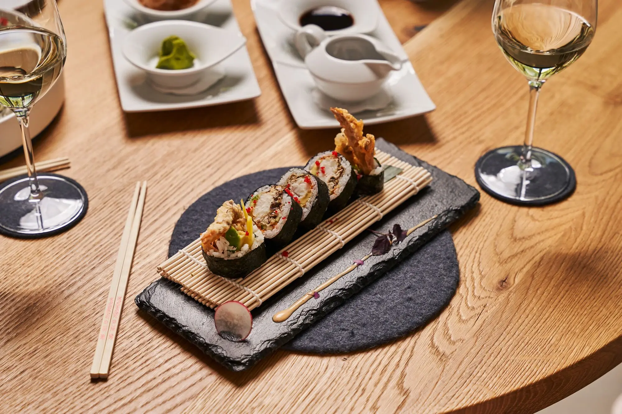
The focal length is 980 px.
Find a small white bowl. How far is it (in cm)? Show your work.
Location: (196, 42)
Endpoints: (123, 53), (245, 42)
Size in pixels = √((245 - 123)² + (53 - 42)²) = 122 px
True size ≈ 12.8 cm
Depth = focal length · true size / size in pixels = 980 · 12.8 / 122 = 102.8 cm
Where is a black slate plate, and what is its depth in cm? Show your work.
Location: (334, 295)
Endpoints: (182, 335), (478, 193)
Size in pixels = √((478 - 182)² + (335 - 193)²) = 328 px
True size ≈ 25.3 cm
Depth = focal length · true size / size in pixels = 980 · 25.3 / 328 = 75.6 cm
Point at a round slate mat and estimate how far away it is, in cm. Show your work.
Location: (362, 306)
Endpoints: (183, 214), (437, 314)
Size in pixels = √((437 - 183)² + (314 - 214)²) = 273 px
True size ≈ 21.4 cm
Depth = focal length · true size / size in pixels = 980 · 21.4 / 273 = 76.8 cm
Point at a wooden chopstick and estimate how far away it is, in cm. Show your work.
Location: (118, 286)
Endpoints: (96, 377), (145, 181)
Size in pixels = √((145 - 96)² + (377 - 181)²) = 202 px
True size ≈ 15.9 cm
Depth = focal length · true size / size in pixels = 980 · 15.9 / 202 = 77.1 cm
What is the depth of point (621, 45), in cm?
106.9
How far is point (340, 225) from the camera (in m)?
0.806
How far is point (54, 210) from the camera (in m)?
0.845
